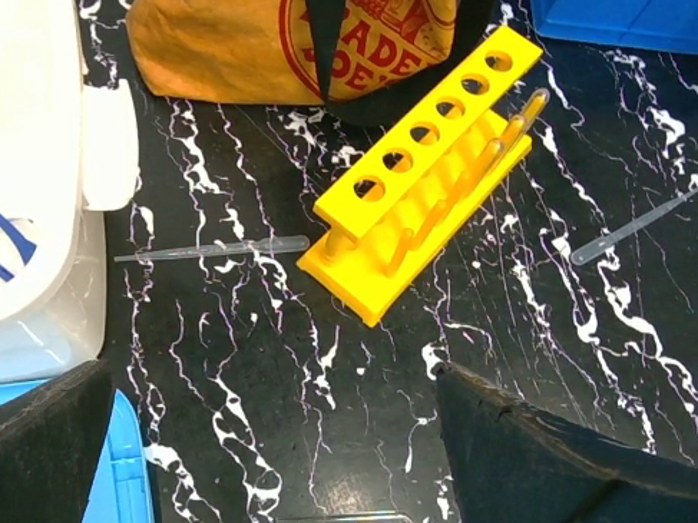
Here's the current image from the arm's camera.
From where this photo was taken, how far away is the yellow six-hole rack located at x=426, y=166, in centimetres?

38.4

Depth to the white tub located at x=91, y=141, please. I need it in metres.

0.302

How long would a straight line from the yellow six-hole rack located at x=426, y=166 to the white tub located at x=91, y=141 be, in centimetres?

22.0

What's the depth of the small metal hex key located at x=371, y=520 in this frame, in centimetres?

38.3

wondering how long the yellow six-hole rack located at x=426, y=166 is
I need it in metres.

0.246

